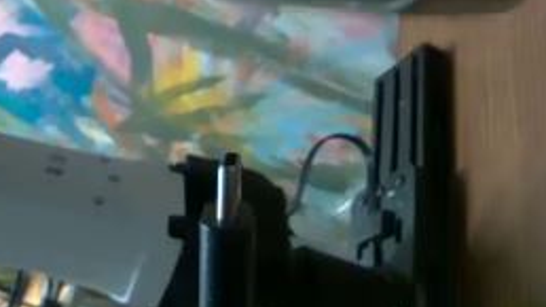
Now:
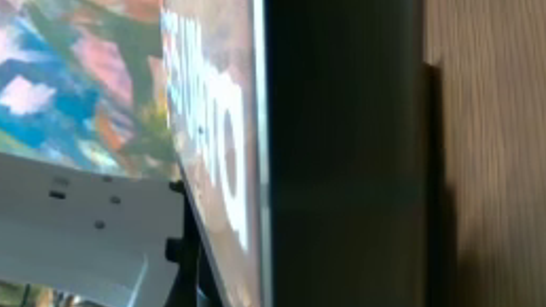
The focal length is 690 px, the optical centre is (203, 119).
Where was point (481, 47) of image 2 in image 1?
[497, 33]
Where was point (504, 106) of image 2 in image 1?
[520, 95]
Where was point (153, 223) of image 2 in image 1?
[152, 202]
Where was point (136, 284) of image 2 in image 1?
[135, 266]
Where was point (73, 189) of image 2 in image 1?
[69, 166]
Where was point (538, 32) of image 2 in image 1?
out of view
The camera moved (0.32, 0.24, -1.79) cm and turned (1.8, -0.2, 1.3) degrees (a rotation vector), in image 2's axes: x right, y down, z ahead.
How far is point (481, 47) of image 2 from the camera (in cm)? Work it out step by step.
In image 1: (497, 33)
Lens distortion: small
With the camera's turn undone = (497, 33) rotated by (-1.8, 0.2, -1.3) degrees = (497, 48)
Disparity in x = 497 − 481 = 16 px
Pixels from centre = 497 − 203 = 294 px
Depth = (focal length × move right − pixels from centre × move ahead) / disparity = (690 × 0.32 − 294 × (-1.79)) / 16 = (220.8 − (-526.26)) / 16 = 747.06 / 16 = 46.7 cm
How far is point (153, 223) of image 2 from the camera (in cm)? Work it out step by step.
In image 1: (152, 202)
Lens distortion: small
With the camera's turn undone = (152, 202) rotated by (-1.8, 0.2, -1.3) degrees = (156, 225)
Disparity in x = 156 − 153 = 3 px, too small to triangulate
Estimated depth ≈ 36.2 cm
